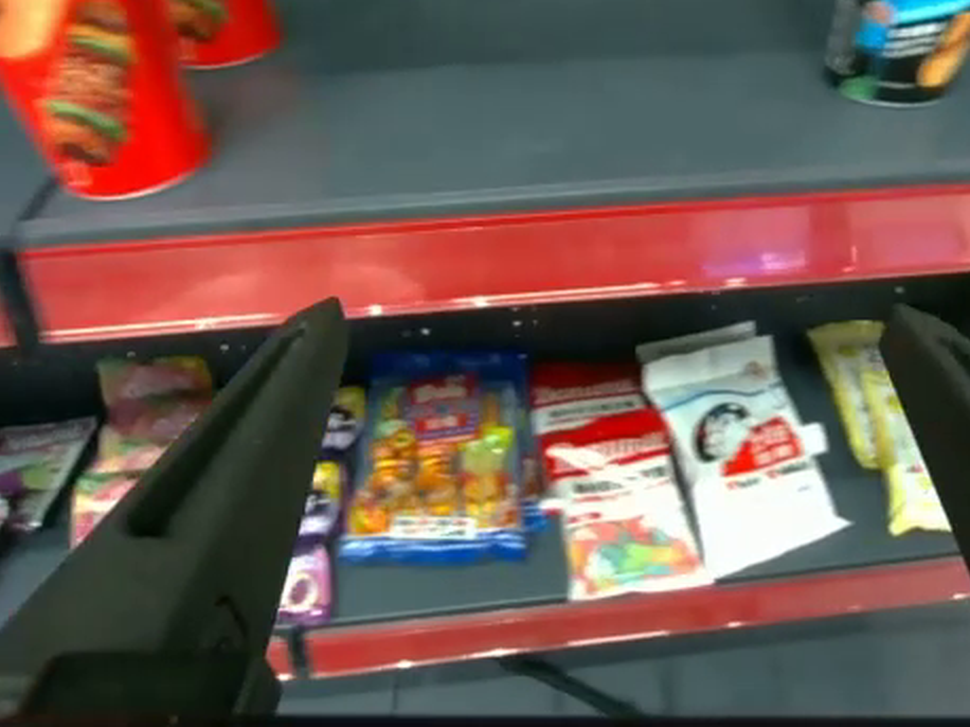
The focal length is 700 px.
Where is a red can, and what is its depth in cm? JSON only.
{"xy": [62, 24], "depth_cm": 25.9}
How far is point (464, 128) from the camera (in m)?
0.347
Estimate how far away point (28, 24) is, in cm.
25.7
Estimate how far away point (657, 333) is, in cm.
79.1
